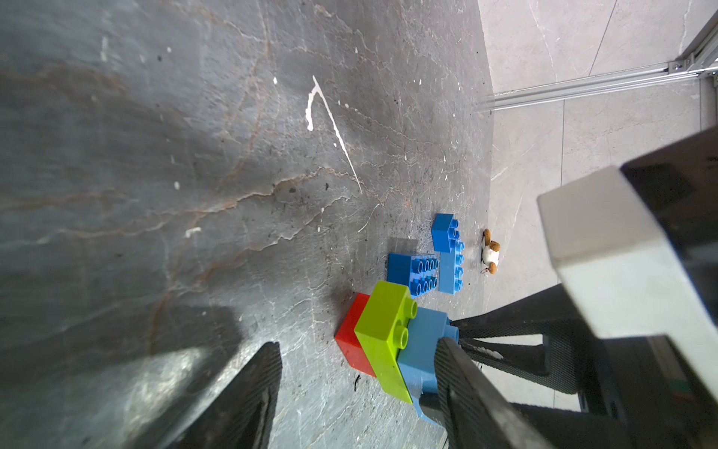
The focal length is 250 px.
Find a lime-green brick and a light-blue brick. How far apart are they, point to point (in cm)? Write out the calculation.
Lime-green brick: pixel (382, 333), depth: about 12.4 cm
Light-blue brick: pixel (421, 350), depth: about 12.7 cm
Gap in the image plane: about 2.2 cm
Depth gap = 12.7 - 12.4 = 0.3 cm
Total distance = sqrt(gap in the image plane^2 + depth gap^2) = sqrt(2.2^2 + 0.3^2) = 2.2 cm
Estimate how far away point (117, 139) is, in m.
0.066
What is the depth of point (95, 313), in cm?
6.4
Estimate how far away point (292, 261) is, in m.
0.117
